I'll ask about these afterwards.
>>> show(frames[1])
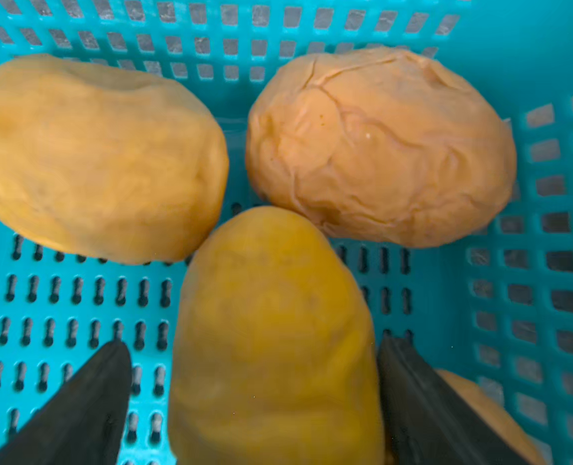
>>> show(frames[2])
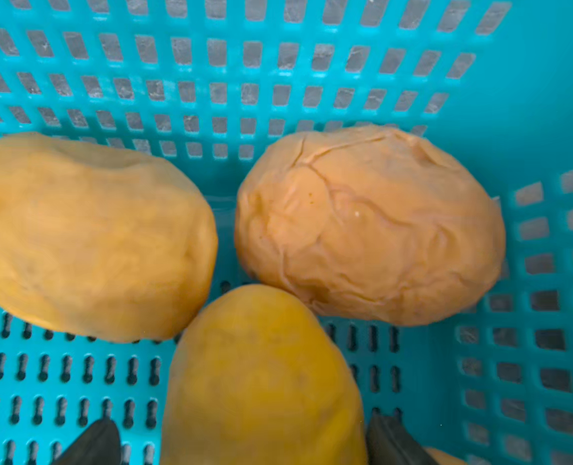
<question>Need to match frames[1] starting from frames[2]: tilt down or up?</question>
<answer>down</answer>
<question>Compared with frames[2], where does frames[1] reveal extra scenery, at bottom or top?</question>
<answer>bottom</answer>
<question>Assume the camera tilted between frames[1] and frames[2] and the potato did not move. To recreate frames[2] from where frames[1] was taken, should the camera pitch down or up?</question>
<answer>up</answer>
